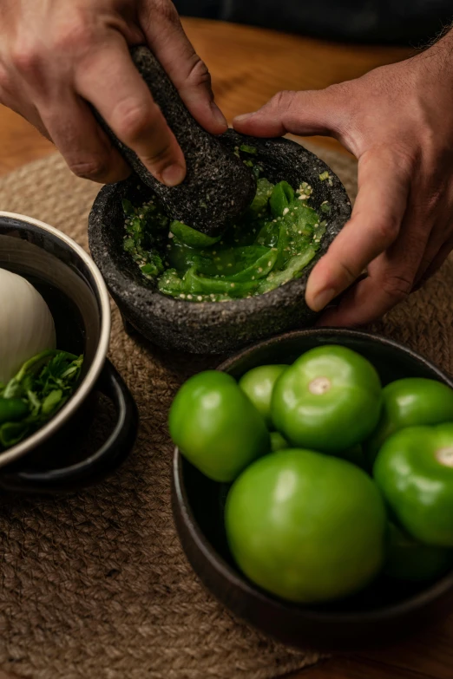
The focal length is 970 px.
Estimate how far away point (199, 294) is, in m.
0.570
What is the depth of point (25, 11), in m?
0.523
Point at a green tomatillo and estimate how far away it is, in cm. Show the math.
Location: (306, 525)
Opposite edges: (230, 491), (383, 560)
Span in the image = √((383 - 230)² + (560 - 491)²) = 168 px
Real span ≈ 7.5 cm
Depth = focal length × real span / span in the image = 970 × 7.5 / 168 = 43.3 cm
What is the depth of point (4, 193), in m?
0.705
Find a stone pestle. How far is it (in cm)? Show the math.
Location: (203, 161)
Opposite edges: (132, 48), (227, 225)
Span in the image = √((227 - 132)² + (225 - 48)²) = 201 px
Real span ≈ 11.7 cm
Depth = focal length × real span / span in the image = 970 × 11.7 / 201 = 56.5 cm
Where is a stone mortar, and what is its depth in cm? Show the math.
Location: (213, 315)
Opposite edges: (120, 307), (349, 200)
Span in the image = √((349 - 120)² + (307 - 200)²) = 253 px
Real span ≈ 14.4 cm
Depth = focal length × real span / span in the image = 970 × 14.4 / 253 = 55.2 cm
